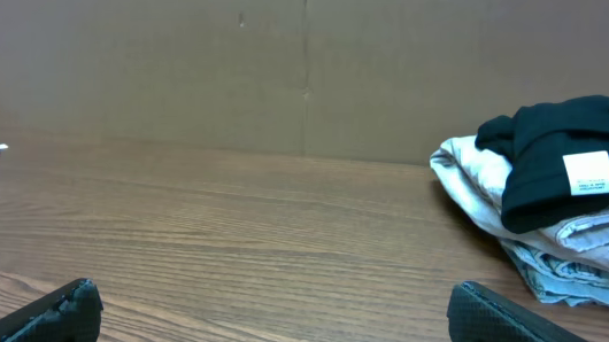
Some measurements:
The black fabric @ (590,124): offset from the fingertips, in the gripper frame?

0.285 m right, 0.035 m down and 0.250 m forward

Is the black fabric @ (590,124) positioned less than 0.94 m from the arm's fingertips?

Yes

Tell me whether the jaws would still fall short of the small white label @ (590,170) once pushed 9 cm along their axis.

Yes

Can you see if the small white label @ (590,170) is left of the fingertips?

No

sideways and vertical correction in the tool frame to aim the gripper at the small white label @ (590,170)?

0.235 m right and 0.048 m down

